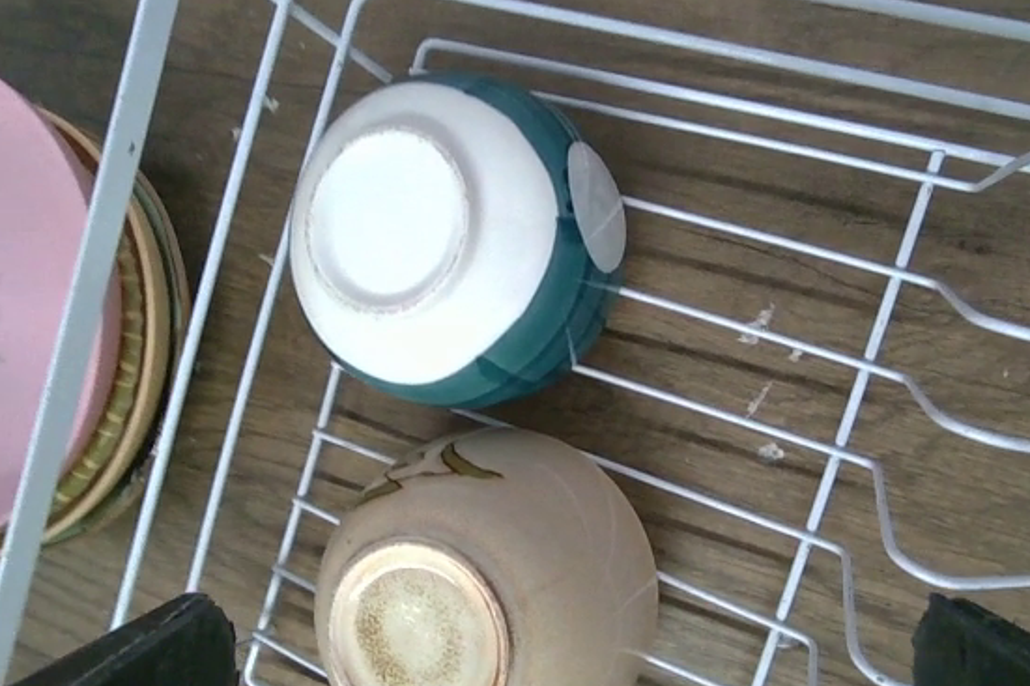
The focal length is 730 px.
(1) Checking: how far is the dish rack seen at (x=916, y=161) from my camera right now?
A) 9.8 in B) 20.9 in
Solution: A)
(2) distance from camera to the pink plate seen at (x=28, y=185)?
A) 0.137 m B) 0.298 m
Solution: B)
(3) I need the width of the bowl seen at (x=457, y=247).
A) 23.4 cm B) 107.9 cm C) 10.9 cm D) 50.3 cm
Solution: C)
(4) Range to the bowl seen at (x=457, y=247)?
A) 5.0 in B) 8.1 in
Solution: B)
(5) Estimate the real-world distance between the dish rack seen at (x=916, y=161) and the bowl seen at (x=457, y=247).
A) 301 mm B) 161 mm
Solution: B)
